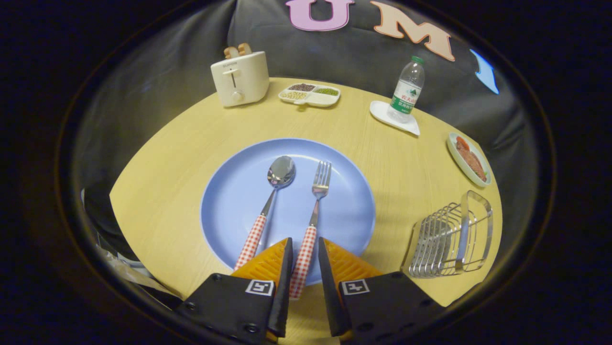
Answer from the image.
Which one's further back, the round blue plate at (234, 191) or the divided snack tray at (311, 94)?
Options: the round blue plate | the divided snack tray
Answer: the divided snack tray
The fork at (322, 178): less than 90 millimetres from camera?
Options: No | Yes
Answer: No
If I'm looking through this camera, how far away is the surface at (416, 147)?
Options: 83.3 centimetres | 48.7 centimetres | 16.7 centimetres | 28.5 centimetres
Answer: 28.5 centimetres
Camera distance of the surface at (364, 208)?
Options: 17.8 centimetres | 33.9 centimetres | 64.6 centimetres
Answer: 17.8 centimetres
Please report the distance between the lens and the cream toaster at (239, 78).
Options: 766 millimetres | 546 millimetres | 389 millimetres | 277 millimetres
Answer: 277 millimetres
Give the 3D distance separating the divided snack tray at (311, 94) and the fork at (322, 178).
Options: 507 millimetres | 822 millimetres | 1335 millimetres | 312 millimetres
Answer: 312 millimetres
